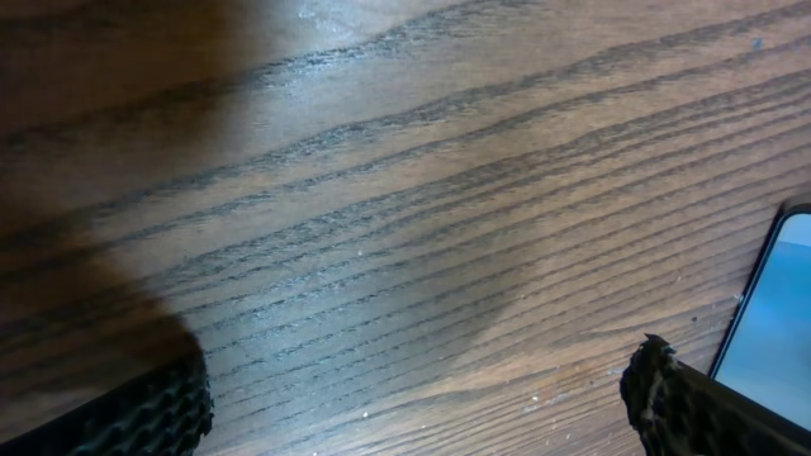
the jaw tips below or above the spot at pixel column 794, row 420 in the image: above
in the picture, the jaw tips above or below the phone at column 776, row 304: below
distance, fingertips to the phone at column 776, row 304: 197 mm
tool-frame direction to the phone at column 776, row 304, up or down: down
